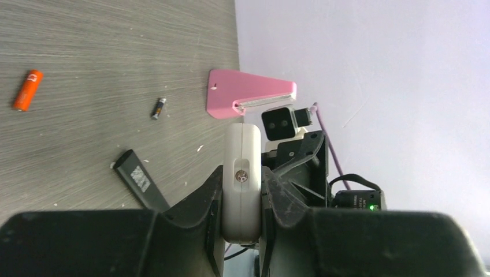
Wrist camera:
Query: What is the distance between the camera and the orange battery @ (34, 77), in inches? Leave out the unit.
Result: 9.6
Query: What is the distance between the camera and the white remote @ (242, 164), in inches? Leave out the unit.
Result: 4.2
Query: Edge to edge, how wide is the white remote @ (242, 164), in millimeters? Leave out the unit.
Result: 16
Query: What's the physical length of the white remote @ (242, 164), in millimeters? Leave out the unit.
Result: 52
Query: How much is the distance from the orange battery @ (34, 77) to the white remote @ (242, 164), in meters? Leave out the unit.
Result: 0.258
